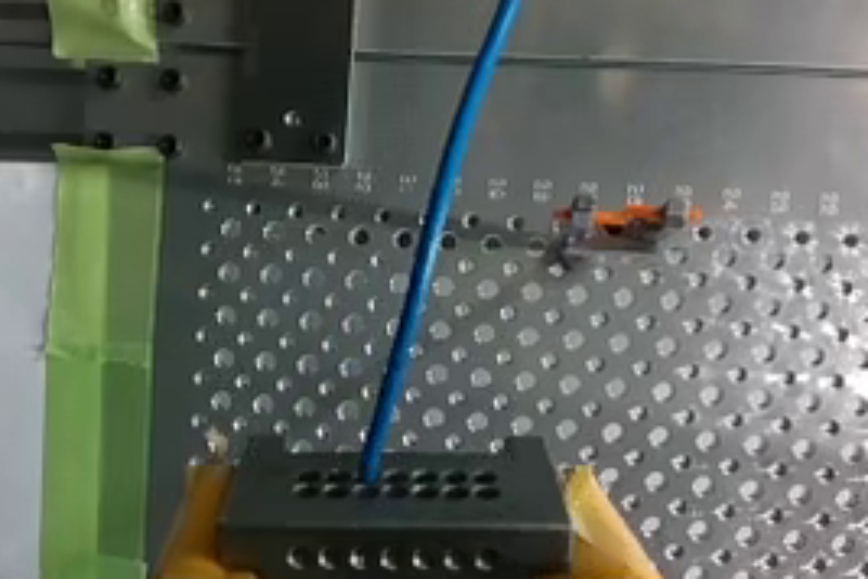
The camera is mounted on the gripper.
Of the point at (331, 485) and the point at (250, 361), the point at (250, 361) is lower.
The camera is 44.3 cm above the tabletop.
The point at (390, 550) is 33.0 cm above the tabletop.
